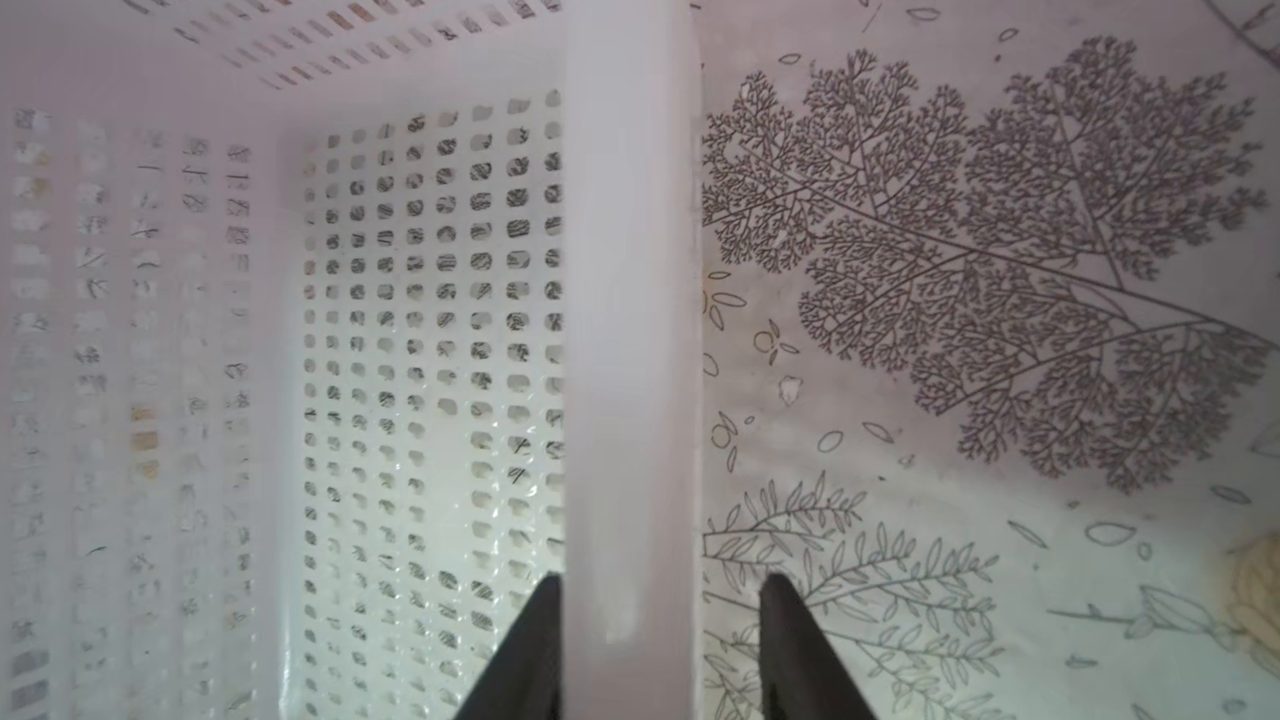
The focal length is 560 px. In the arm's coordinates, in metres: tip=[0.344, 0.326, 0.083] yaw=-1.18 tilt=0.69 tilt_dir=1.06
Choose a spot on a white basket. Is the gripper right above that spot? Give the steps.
White basket: pixel (223, 538)
Spot straight below the gripper: (767, 504)
Gap right in the image ~ -0.191 m
Gap up in the image ~ -0.026 m
Image right, in the arm's axes = (cos(yaw), sin(yaw)) = (cos(-1.18), sin(-1.18)) = (0.381, -0.925)
Image up, in the arm's axes = (-sin(yaw), cos(yaw)) = (0.925, 0.381)
Move = gap right * image right + gap up * image up = -0.191 * (0.381, -0.925) + (-0.026) * (0.925, 0.381) = (-0.097, 0.167) m
Goal = tip + move = (0.344, 0.326) + (-0.097, 0.167) = (0.247, 0.493) m
Distance to move = sqrt((-0.097)**2 + 0.167**2) = 0.193 m
Lined up (within 0.02 m)? 0.193 >= 0.02, so no
